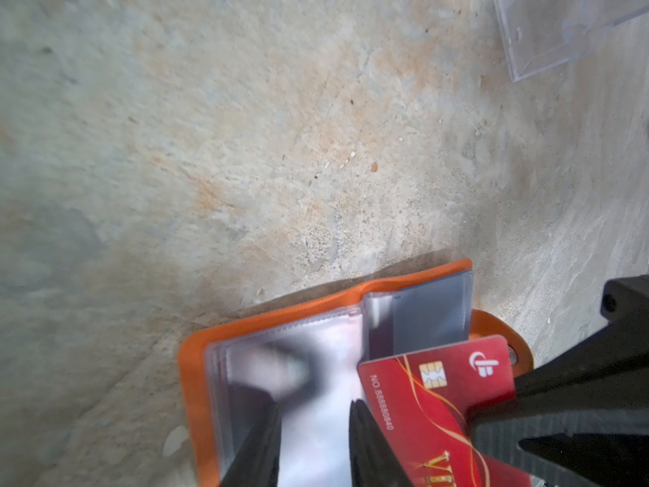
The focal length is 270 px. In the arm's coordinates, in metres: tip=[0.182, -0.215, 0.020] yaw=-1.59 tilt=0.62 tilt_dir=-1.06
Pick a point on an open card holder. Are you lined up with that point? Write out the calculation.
Open card holder: at (192, 380)
Spot straight below the gripper: (294, 397)
Gap right in the picture ≈ -0.034 m
Gap up in the picture ≈ 0.016 m
Picture right, in the arm's axes = (cos(yaw), sin(yaw)) = (cos(-1.59), sin(-1.59)) = (-0.019, -1.000)
Picture up, in the arm's axes = (-sin(yaw), cos(yaw)) = (1.000, -0.019)
Move = gap right * picture right + gap up * picture up = -0.034 * (-0.019, -1.000) + 0.016 * (1.000, -0.019) = (0.017, 0.034) m
Target = tip + move = (0.182, -0.215) + (0.017, 0.034) = (0.199, -0.181) m
Distance to move = sqrt(0.017^2 + 0.034^2) = 0.038 m
Lined up (within 0.02 m)? 0.038 >= 0.02, so no
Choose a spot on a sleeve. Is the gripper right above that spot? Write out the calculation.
Sleeve: at (318, 380)
Spot straight below the gripper: (294, 397)
Gap right in the picture ≈ 0.011 m
Gap up in the picture ≈ 0.003 m
Picture right, in the arm's axes = (cos(yaw), sin(yaw)) = (cos(-1.59), sin(-1.59)) = (-0.019, -1.000)
Picture up, in the arm's axes = (-sin(yaw), cos(yaw)) = (1.000, -0.019)
Move = gap right * picture right + gap up * picture up = 0.011 * (-0.019, -1.000) + 0.003 * (1.000, -0.019) = (0.003, -0.011) m
Target = tip + move = (0.182, -0.215) + (0.003, -0.011) = (0.185, -0.226) m
Distance to move = sqrt(0.003^2 + (-0.011)^2) = 0.011 m
Lined up (within 0.02 m)? 0.011 < 0.02, so yes
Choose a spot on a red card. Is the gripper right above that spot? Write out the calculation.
Red card: at (436, 392)
Spot straight below the gripper: (294, 397)
Gap right in the picture ≈ 0.050 m
Gap up in the picture ≈ -0.001 m
Picture right, in the arm's axes = (cos(yaw), sin(yaw)) = (cos(-1.59), sin(-1.59)) = (-0.019, -1.000)
Picture up, in the arm's axes = (-sin(yaw), cos(yaw)) = (1.000, -0.019)
Move = gap right * picture right + gap up * picture up = 0.050 * (-0.019, -1.000) + (-0.001) * (1.000, -0.019) = (-0.002, -0.050) m
Target = tip + move = (0.182, -0.215) + (-0.002, -0.050) = (0.180, -0.265) m
Distance to move = sqrt((-0.002)^2 + (-0.050)^2) = 0.050 m
Lined up (within 0.02 m)? 0.050 >= 0.02, so no
